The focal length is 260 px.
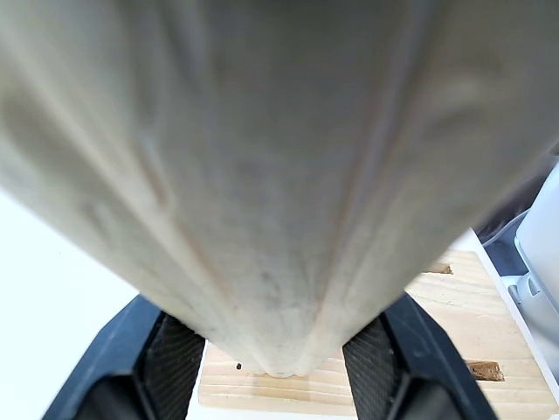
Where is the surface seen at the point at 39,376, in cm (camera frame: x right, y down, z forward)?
(-16.9, 10.4, 18.4)

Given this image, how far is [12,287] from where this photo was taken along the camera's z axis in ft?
0.718

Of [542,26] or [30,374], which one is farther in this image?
[30,374]

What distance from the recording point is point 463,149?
3.8 centimetres

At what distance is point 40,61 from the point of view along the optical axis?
3.5 cm

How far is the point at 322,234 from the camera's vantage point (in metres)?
0.046

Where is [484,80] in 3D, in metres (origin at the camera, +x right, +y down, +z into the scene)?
(0.028, -0.020, 0.036)

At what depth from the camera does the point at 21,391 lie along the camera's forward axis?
175mm

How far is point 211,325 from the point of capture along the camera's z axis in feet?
0.219

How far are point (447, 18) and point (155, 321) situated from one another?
0.077 meters

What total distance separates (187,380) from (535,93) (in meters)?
0.093

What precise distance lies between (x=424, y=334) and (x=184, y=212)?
0.059m

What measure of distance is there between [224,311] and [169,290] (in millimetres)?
13

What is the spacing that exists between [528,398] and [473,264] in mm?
117

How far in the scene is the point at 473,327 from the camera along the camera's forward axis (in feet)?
0.729

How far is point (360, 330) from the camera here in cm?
7.1

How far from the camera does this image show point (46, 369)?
18.7cm

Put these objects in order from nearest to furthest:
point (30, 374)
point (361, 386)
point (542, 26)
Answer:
point (542, 26)
point (361, 386)
point (30, 374)

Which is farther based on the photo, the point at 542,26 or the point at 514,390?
the point at 514,390

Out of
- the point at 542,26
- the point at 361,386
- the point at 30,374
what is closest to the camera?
the point at 542,26

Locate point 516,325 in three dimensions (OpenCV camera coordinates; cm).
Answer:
(20.3, 8.2, 22.6)

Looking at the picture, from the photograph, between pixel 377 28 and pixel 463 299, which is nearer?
pixel 377 28
